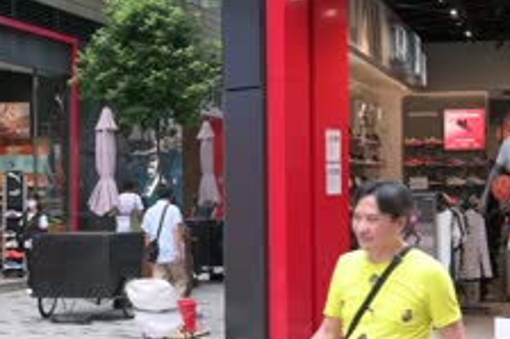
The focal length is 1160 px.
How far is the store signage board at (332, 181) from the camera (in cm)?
1055.1
